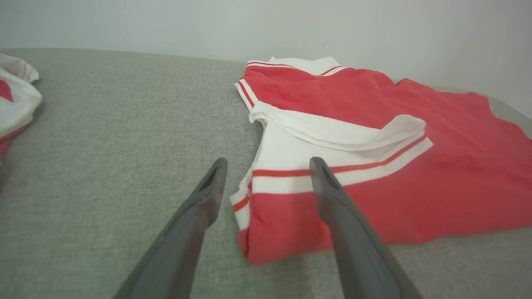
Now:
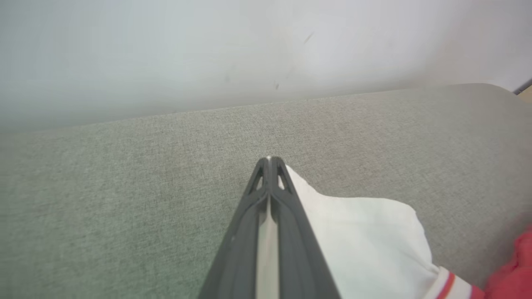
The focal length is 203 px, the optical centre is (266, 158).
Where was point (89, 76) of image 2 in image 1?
[202, 51]
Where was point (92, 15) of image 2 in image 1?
[216, 15]
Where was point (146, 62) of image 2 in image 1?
[235, 47]
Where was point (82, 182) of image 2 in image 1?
[215, 63]
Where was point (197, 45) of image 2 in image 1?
[266, 39]
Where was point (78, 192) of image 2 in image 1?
[214, 64]
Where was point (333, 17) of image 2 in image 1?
[356, 29]
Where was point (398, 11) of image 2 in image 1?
[406, 28]
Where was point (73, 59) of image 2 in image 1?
[198, 39]
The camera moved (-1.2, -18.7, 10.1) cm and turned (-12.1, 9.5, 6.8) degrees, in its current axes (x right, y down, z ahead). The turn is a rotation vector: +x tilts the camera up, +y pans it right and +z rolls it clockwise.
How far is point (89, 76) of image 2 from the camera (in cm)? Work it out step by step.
Match in image 1: (202, 51)
Lens distortion: too large to triangulate
Estimated depth ≈ 24.3 cm
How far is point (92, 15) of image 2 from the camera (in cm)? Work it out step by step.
Match in image 1: (216, 15)
Lens distortion: too large to triangulate
Estimated depth ≈ 19.9 cm
